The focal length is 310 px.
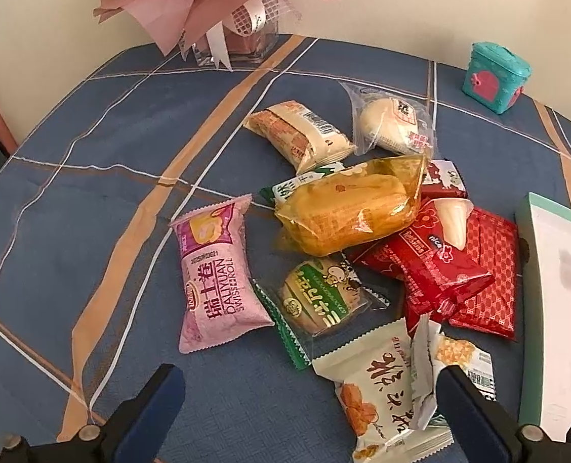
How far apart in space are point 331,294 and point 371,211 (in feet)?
0.190

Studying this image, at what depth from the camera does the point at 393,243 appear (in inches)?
7.77

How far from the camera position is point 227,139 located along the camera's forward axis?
0.308m

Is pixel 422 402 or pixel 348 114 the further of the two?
pixel 348 114

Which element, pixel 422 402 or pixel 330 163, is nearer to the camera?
pixel 422 402

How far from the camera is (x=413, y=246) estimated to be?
0.189 metres

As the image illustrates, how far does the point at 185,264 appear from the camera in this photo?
0.196 m

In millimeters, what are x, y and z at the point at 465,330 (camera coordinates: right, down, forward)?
(128, 67, 185)

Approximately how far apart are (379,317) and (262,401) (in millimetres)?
95

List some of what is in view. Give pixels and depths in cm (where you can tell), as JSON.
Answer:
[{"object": "white cracker pack", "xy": [385, 398], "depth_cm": 15.4}, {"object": "glass vase", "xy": [248, 46]}, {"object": "blue checked tablecloth", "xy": [56, 246], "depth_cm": 25.0}, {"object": "yellow cake pack", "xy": [350, 209], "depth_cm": 17.7}, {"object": "green-edged biscuit", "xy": [320, 305], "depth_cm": 18.7}, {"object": "pink Swiss roll pack", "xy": [216, 277], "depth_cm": 18.4}]

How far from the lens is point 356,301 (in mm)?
188

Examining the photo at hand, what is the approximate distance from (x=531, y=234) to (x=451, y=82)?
0.960ft

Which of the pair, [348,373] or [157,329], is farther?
[157,329]

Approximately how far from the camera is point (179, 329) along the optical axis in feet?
0.652

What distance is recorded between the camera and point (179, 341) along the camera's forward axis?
194mm

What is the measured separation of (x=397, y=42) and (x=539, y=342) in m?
0.482

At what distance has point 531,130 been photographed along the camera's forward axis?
1.061ft

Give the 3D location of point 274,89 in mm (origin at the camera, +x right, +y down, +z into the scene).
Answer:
(-16, -177, 358)
